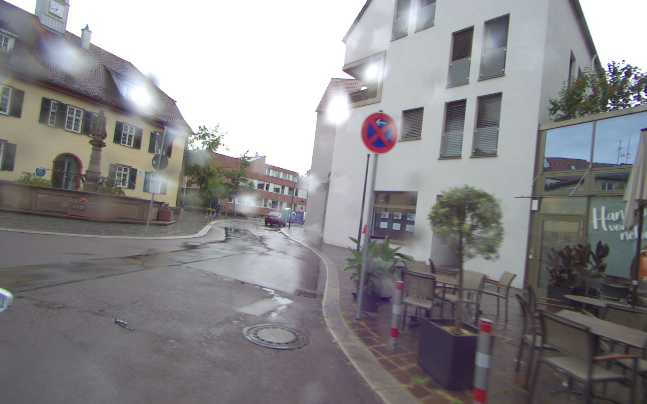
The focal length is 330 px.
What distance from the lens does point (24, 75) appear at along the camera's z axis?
19290mm

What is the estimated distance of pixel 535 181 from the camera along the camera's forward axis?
1119 cm

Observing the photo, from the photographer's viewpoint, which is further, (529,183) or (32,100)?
(32,100)

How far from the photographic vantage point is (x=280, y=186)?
6765cm

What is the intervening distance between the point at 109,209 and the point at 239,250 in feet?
20.0

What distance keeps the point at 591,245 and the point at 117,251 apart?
12.1 m

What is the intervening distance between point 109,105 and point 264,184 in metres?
41.4

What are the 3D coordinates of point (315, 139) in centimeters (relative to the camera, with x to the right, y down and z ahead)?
(-83, -641, 3114)

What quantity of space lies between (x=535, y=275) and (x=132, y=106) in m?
27.7

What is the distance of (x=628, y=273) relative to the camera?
8874 millimetres

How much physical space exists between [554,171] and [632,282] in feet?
12.2

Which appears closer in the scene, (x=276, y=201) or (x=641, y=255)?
(x=641, y=255)

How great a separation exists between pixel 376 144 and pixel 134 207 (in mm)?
13331

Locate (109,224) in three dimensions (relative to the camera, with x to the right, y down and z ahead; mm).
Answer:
(-8293, 506, 12816)

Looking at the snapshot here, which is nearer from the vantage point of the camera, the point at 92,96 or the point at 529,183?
the point at 529,183

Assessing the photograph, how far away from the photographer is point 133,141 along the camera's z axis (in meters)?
25.6

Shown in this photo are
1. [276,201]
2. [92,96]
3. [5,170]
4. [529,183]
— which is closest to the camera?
[529,183]

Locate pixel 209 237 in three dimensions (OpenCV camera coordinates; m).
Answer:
(-4.85, 1.06, 13.95)

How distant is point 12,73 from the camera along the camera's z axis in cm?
1893

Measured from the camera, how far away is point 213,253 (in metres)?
9.56

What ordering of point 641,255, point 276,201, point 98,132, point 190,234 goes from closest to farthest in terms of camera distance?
point 641,255, point 190,234, point 98,132, point 276,201

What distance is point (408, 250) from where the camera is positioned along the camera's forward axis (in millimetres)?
14340

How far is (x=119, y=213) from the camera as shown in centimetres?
1404
